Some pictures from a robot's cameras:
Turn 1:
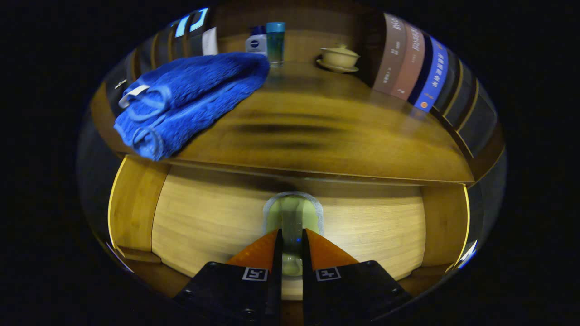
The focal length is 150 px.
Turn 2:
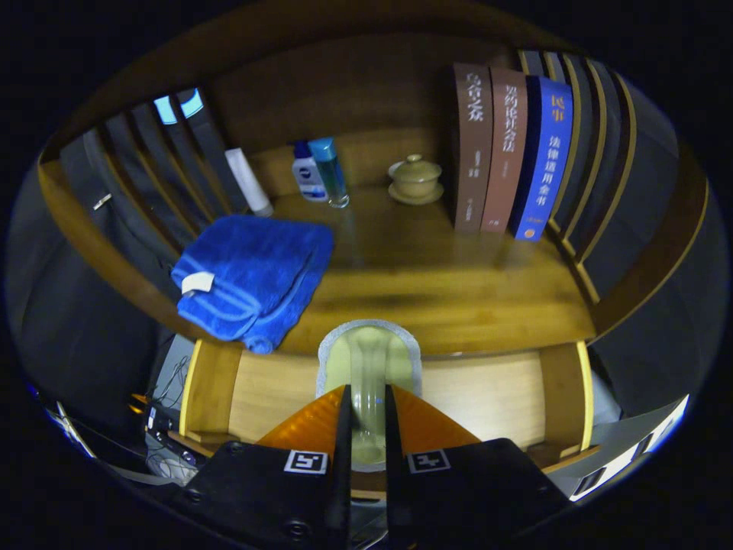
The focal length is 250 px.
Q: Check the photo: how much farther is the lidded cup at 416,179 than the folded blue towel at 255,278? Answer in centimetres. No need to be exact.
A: 8 centimetres
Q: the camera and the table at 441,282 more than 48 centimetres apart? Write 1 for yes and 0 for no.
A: 0
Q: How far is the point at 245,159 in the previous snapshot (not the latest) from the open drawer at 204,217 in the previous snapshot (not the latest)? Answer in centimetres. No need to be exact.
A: 15 centimetres
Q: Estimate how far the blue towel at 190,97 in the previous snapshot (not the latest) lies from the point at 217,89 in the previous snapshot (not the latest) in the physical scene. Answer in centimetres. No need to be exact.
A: 3 centimetres
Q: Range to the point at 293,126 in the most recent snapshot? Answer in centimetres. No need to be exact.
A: 34 centimetres
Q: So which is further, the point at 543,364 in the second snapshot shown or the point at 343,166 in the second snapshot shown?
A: The point at 343,166 in the second snapshot shown
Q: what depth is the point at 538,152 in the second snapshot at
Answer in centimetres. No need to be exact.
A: 18 centimetres
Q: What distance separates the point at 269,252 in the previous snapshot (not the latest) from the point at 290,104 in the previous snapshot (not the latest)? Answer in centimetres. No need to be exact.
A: 15 centimetres
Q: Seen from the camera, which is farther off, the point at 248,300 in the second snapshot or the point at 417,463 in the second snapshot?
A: The point at 248,300 in the second snapshot
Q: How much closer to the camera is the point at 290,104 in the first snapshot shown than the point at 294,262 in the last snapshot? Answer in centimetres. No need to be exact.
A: 14 centimetres
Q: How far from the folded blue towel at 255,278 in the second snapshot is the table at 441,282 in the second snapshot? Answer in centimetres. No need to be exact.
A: 21 centimetres
